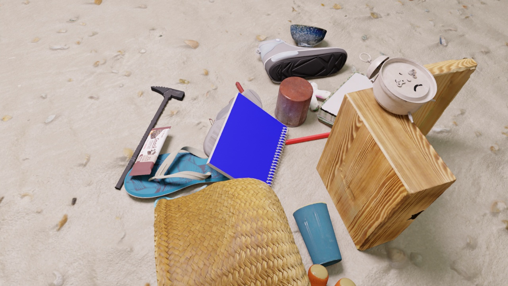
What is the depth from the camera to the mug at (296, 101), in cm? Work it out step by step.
Edge pixels: (299, 77), (287, 126)
Real size across the line of sight ≈ 13.5 cm
Apparent size = √((299 − 287)² + (126 − 77)²) = 50 px
Focal length ≈ 360 px
Distance = focal length × real size ÷ apparent size = 360 × 13.5 ÷ 50 = 97.2 cm
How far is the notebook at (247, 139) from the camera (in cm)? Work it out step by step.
Edge pixels: (261, 108), (229, 178)
Real size across the line of sight ≈ 18.5 cm
Apparent size = √((261 − 229)² + (178 − 108)²) = 77 px
Distance = focal length × real size ÷ apparent size = 360 × 18.5 ÷ 77 = 86.5 cm
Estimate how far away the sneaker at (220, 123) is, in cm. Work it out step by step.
Edge pixels: (203, 147), (259, 95)
Real size across the line of sight ≈ 19.1 cm
Apparent size = √((259 − 203)² + (147 − 95)²) = 76 px
Distance = focal length × real size ÷ apparent size = 360 × 19.1 ÷ 76 = 90.5 cm
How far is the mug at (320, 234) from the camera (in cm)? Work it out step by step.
Edge pixels: (308, 204), (328, 266)
Real size across the line of sight ≈ 13.7 cm
Apparent size = √((328 − 308)² + (266 − 204)²) = 65 px
Distance = focal length × real size ÷ apparent size = 360 × 13.7 ÷ 65 = 75.9 cm
